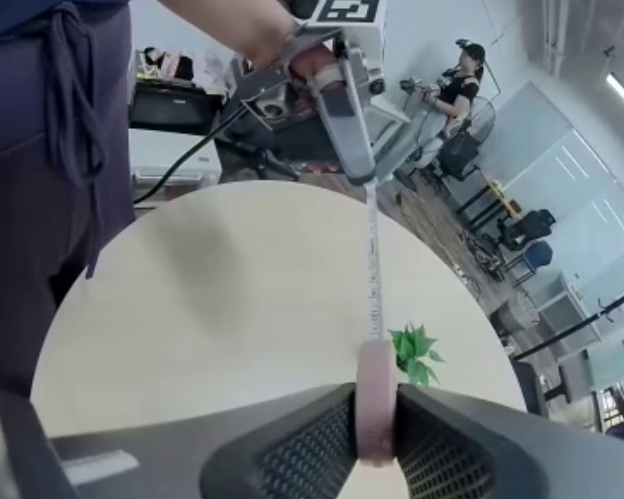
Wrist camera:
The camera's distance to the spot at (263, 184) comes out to fifty-five centimetres.
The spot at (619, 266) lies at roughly two hundred twenty-three centimetres from the camera.
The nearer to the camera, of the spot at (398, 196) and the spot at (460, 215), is the spot at (398, 196).
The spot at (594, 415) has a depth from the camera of two hundred eighteen centimetres.
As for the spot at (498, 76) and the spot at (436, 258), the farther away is the spot at (498, 76).
